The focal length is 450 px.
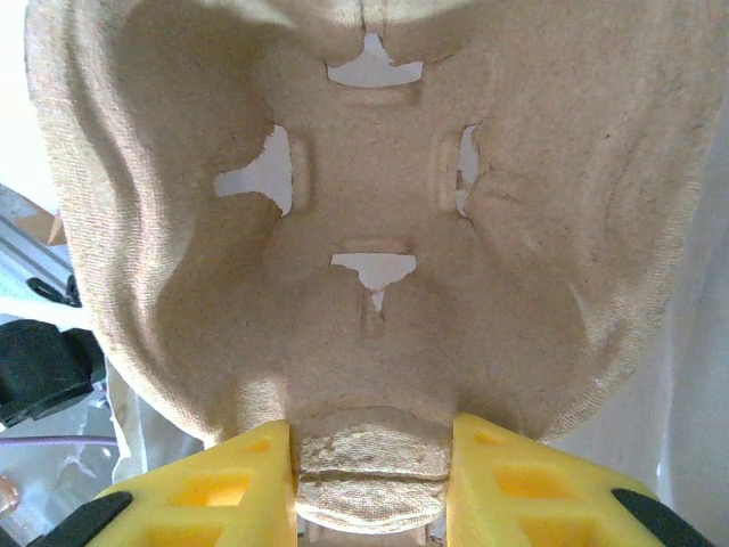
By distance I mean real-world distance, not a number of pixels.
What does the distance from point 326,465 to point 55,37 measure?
82 mm

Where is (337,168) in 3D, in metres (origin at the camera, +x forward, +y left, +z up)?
(0.112, 0.007, 0.027)

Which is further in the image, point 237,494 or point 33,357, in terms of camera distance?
point 33,357

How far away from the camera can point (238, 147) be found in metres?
0.10

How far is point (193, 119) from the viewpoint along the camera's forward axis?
0.275 feet

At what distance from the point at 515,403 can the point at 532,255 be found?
31 millimetres

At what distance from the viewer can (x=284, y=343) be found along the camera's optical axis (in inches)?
4.00

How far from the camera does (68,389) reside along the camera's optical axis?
1.336ft

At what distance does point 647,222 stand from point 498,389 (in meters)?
0.04

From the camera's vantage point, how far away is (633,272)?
77 mm

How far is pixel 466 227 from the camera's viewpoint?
0.374 ft

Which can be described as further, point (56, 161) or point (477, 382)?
point (477, 382)

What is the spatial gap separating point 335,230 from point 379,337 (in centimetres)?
3.4

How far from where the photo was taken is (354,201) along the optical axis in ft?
0.38

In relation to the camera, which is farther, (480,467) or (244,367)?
(244,367)

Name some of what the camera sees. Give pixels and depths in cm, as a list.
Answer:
- pulp cup carrier (365, 228): 11.8 cm

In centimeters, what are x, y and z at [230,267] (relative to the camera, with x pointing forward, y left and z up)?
(10.0, 3.1, 0.2)

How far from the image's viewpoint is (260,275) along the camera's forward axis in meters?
0.11
